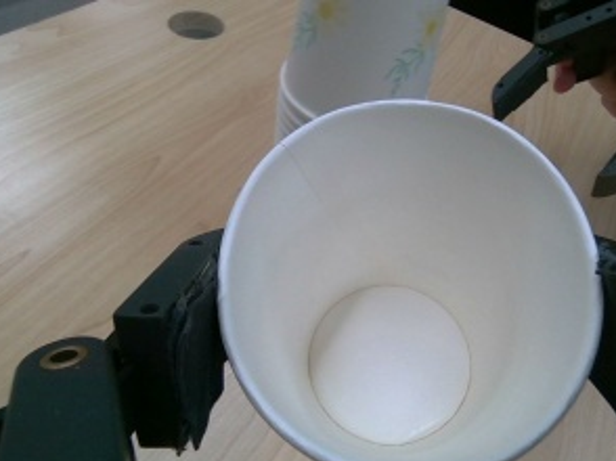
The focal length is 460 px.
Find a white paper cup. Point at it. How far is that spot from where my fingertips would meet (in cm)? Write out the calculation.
Where the fingertips would meet: pixel (390, 259), depth ≈ 11.2 cm
White paper cup: pixel (413, 304), depth ≈ 14.6 cm
Forward = object depth - fingertip depth = 14.6 - 11.2 = 3.4 cm
Right of the fingertips ≈ 1.1 cm
Down from the fingertips ≈ 1.5 cm
Straight-line distance = √(forward² + right² + down²) = √(3.4² + 1.1² + 1.5²) = 3.9 cm
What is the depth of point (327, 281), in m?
0.136
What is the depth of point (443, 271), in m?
0.134
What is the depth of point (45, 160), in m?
0.287
